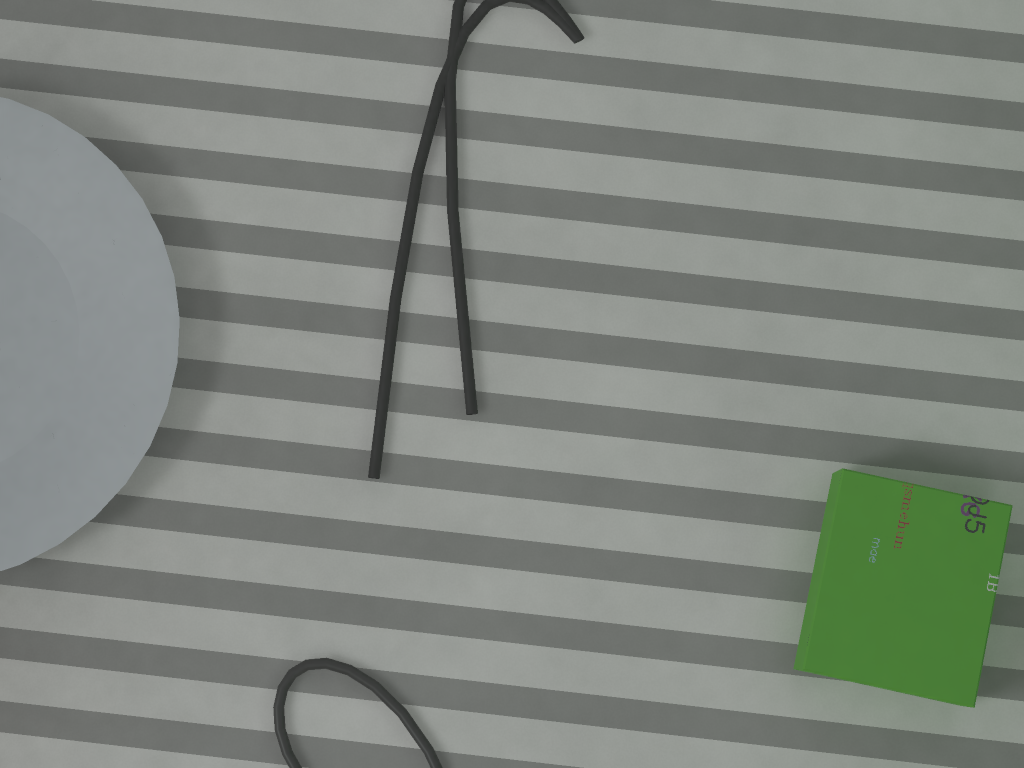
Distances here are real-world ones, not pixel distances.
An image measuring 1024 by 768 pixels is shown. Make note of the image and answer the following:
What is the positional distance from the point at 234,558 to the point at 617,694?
172 mm

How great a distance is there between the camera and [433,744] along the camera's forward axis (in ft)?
2.821

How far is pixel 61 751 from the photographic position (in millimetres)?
859

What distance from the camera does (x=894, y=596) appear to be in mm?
839

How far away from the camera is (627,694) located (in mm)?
862

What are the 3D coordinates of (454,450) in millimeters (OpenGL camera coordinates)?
(-25, -28, -875)

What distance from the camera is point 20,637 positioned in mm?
865

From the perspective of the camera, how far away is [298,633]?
866 millimetres

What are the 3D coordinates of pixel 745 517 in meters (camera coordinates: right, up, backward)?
(0.100, -0.057, -0.872)

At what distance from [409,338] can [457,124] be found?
3.80 inches

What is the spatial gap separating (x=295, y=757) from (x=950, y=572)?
0.927ft

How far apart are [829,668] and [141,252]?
337 millimetres

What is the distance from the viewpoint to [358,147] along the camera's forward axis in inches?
35.11

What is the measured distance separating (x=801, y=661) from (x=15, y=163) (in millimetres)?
395

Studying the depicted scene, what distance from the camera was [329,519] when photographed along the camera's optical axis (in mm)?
872

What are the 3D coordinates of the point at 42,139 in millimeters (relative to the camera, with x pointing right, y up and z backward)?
(-201, 105, -876)

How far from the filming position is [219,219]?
0.888 meters

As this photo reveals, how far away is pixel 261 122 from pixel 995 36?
0.324 m
